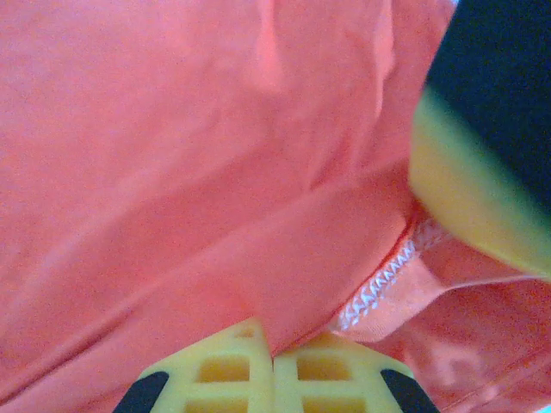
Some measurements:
Work out how far pixel (225,335) is from the camera's viewpoint. Round it.
Approx. 0.08m
How much larger is the depth of pixel (266,106) than that of pixel (228,342)? Round it.
Approx. 0.14m
Not the pixel distance, the real one: how far is pixel (266,106) from pixel (19,34)? Round it.
Approx. 0.21m
So is pixel (96,233) further from the camera than 0.11m, would you say? Return a boolean.
True
Work out how far pixel (499,295) is from the camera's viewpoint. Round it.
Approx. 0.16m
